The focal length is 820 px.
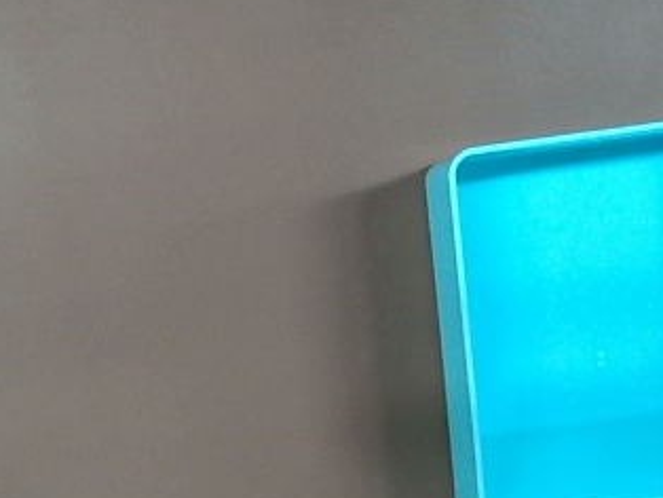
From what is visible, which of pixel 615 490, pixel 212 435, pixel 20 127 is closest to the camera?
pixel 20 127

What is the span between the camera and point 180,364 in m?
0.57

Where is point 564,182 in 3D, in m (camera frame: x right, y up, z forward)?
(0.158, 0.045, 0.589)

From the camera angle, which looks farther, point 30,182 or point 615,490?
point 615,490

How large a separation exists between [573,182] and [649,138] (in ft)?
0.19

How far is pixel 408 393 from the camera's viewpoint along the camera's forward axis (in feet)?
1.94

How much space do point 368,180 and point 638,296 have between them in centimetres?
21.0

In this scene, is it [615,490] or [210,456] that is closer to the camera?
[210,456]

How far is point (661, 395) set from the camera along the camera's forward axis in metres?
0.61

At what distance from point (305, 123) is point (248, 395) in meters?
0.19

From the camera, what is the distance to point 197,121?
1.809ft

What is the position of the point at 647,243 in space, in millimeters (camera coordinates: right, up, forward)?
(218, 3, 601)

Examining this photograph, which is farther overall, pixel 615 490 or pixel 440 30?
pixel 615 490

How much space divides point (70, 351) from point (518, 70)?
0.36 m

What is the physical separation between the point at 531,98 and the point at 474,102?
3.9cm

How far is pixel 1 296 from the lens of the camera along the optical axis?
0.55 m

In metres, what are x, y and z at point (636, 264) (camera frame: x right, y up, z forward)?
(0.211, -0.012, 0.602)

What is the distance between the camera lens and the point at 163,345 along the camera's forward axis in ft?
1.85

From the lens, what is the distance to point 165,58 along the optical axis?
1.786 ft

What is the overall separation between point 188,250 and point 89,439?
15.5 cm

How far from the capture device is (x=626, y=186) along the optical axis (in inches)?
23.42

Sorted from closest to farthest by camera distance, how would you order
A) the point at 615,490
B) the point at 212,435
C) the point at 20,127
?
the point at 20,127 → the point at 212,435 → the point at 615,490

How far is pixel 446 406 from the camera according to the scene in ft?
1.96
